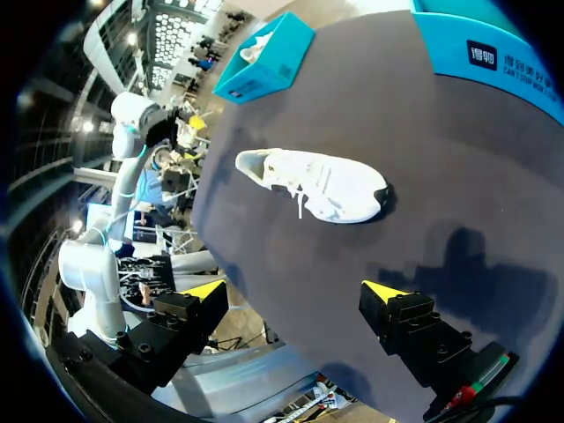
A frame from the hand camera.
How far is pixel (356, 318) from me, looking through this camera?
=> I'd estimate 26.9 cm.
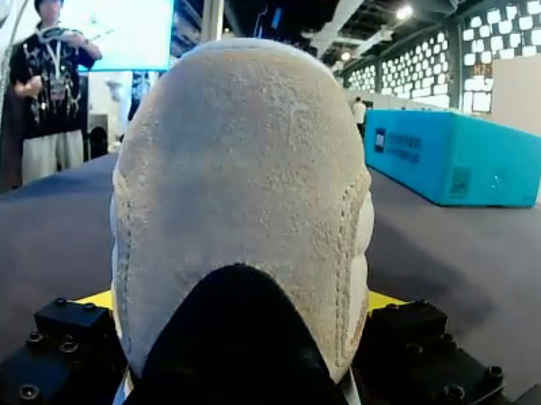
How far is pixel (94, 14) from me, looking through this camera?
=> I'd estimate 148.4 cm.
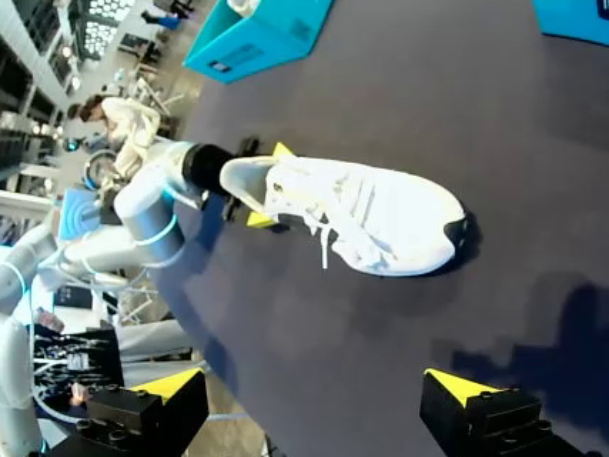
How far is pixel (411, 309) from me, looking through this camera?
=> I'd estimate 28.4 cm.
